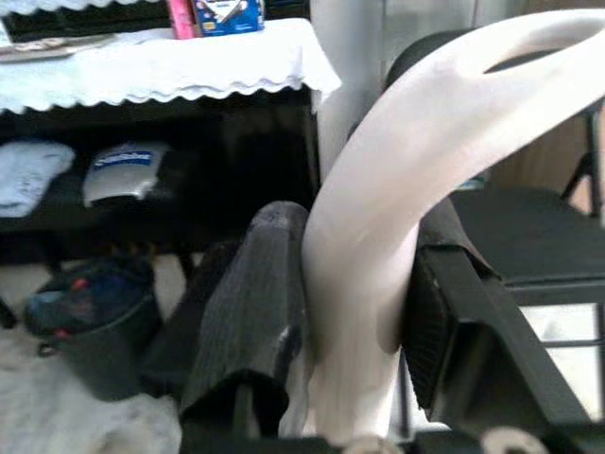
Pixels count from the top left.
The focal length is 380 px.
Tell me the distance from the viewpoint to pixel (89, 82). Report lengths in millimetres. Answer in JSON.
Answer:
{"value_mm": 800}
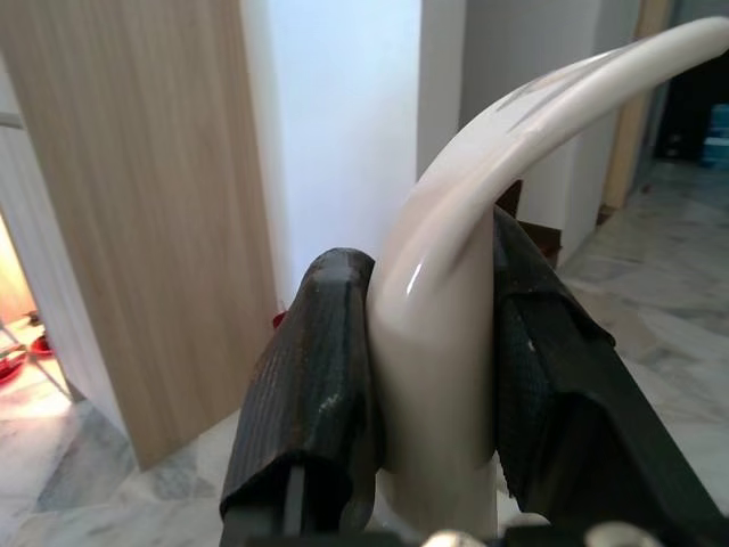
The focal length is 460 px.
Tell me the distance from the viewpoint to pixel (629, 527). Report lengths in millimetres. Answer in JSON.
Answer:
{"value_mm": 67}
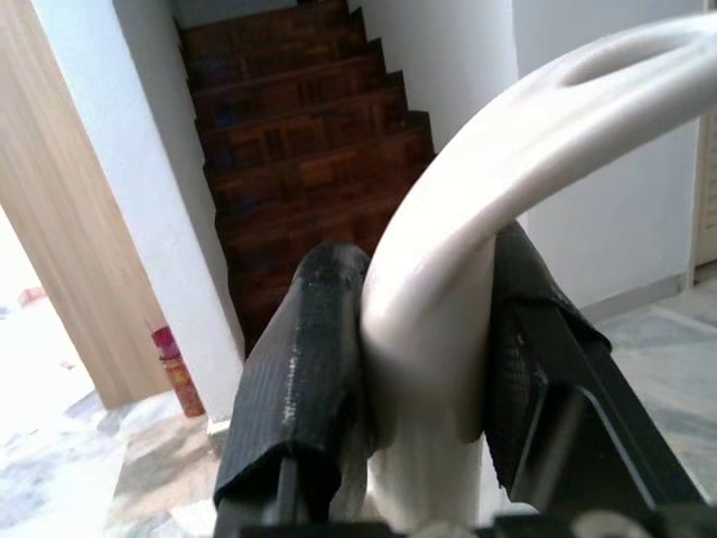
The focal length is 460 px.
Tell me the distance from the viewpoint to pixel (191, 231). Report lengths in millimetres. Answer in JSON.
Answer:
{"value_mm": 1050}
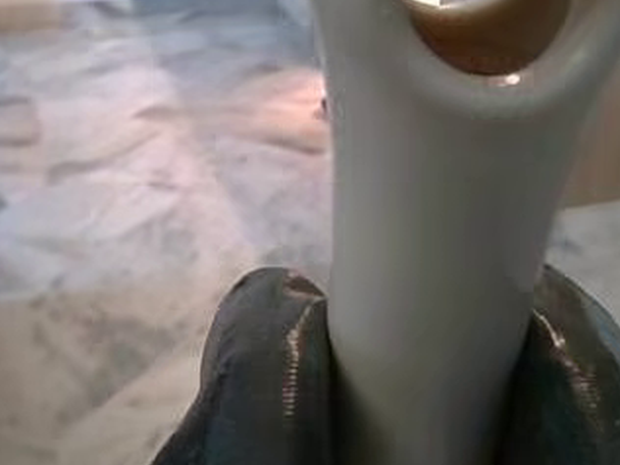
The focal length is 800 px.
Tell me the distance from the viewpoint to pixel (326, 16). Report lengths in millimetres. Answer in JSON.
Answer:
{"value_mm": 62}
